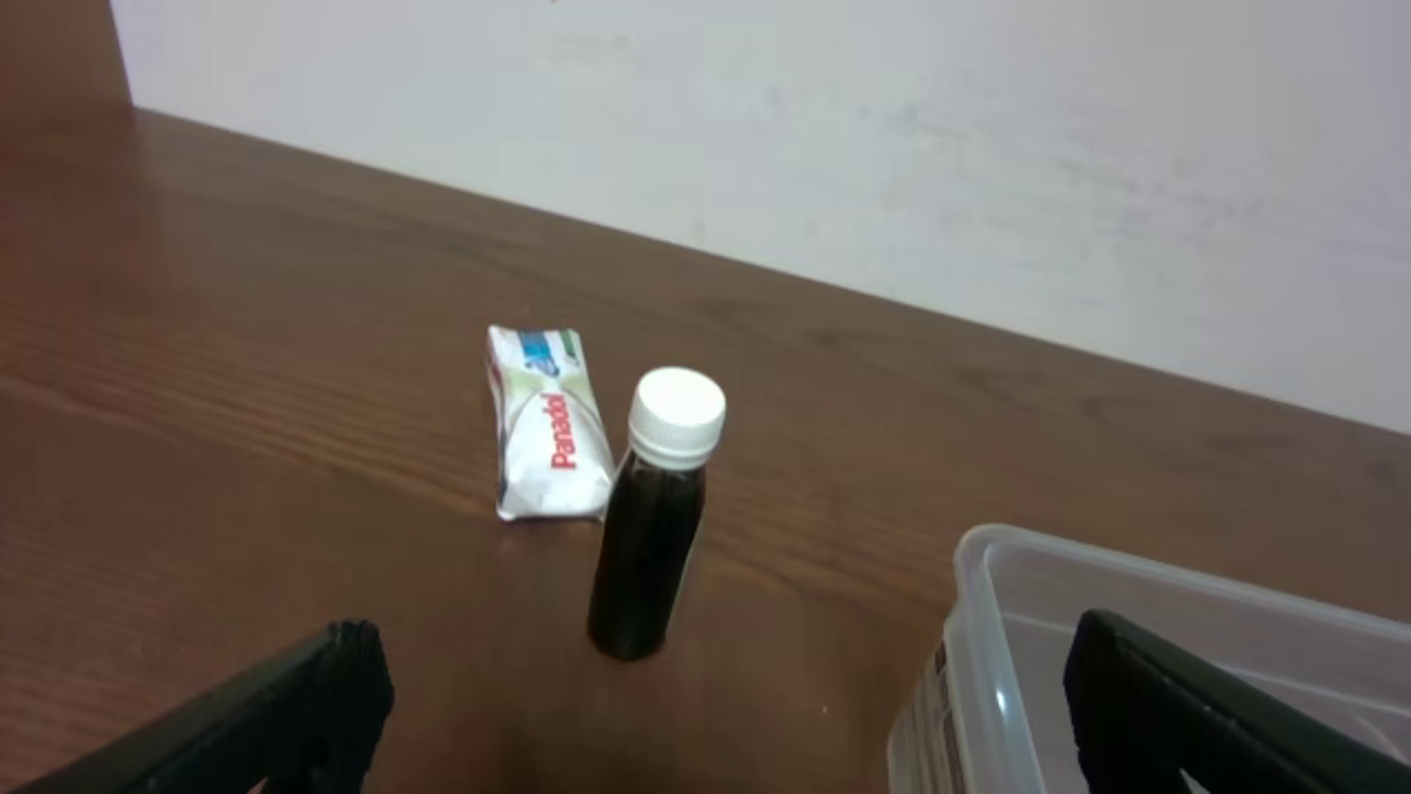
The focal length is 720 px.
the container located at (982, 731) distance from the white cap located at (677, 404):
11.9 centimeters
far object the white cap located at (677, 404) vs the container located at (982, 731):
the white cap
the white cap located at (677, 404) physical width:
2.8 centimeters
